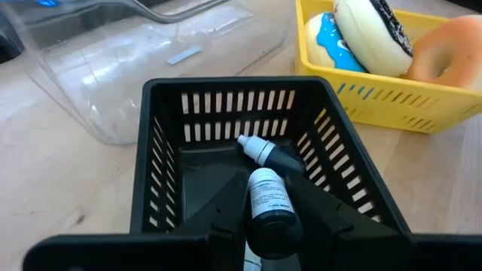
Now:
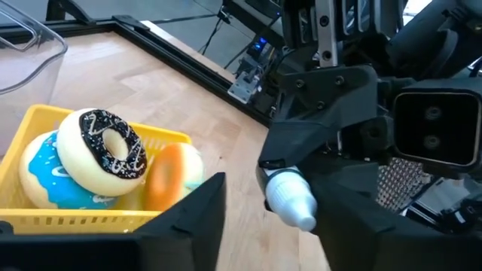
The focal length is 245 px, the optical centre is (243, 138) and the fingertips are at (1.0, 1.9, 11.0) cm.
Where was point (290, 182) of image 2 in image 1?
out of view
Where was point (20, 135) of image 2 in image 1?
[300, 14]
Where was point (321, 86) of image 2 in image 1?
out of view
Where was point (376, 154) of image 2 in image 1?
out of view
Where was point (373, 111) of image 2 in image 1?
out of view
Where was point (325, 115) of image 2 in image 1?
out of view
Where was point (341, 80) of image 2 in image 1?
out of view
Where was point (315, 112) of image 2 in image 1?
out of view
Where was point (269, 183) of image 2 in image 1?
out of view
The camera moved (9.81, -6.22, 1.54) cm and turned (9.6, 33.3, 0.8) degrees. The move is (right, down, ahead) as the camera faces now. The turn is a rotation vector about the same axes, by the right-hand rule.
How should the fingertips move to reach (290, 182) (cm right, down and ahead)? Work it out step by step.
Match in image 1: out of view, so can't triangulate
Estimated depth ≈ 9.5 cm
Right of the camera = (x − centre x) × depth ÷ focal length = (290 − 243) × 9.5 ÷ 245 = 1.8 cm
Down from the camera = (y − centre y) × depth ÷ focal length = (182 − 138) × 9.5 ÷ 245 = 1.7 cm
From the fingertips = (right, down, depth) − fingertips = (1.8, 1.7, 9.5) − (1.0, 1.9, 11.0) = (0.8, -0.2, -1.5) cm
Between the fingers? yes
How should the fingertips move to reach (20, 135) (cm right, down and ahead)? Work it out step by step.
Match in image 1: (300, 14)
Lens distortion: small
Without the rotation = (300, 14) rotated by (-9.6, -33.3, -0.8) degrees = (152, 59)
Disparity in x = 152 − 20 = 132 px
Pixels from centre = 152 − 243 = -91 px
Depth = (focal length × move right − pixels from centre × move ahead) ÷ disparity = (245 × 9.81 − (-91) × 1.54) ÷ 132 = (2403.45 − (-140.14)) ÷ 132 = 2543.59 ÷ 132 = 19.3 cm
Right of the camera ≈ -17.8 cm
Down from the camera ≈ -0.3 cm
From the fingertips = (right, down, depth) − fingertips = (-17.8, -0.3, 19.3) − (1.0, 1.9, 11.0) = (-18.8, -2.2, 8.3) cm
Between the fingers? no
